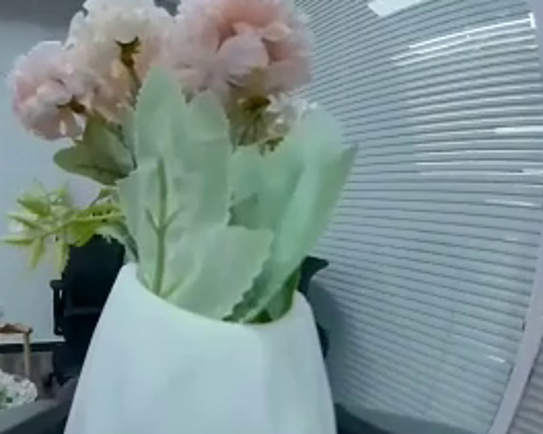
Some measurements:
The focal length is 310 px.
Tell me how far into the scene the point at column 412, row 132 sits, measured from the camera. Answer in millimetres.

around 738mm

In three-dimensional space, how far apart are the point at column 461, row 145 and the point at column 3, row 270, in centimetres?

around 257.0cm

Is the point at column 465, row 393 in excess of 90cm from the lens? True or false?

false

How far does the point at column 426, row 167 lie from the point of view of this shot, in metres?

around 0.704m

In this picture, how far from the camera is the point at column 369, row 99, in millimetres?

around 836mm

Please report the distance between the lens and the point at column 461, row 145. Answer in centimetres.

around 64.5cm

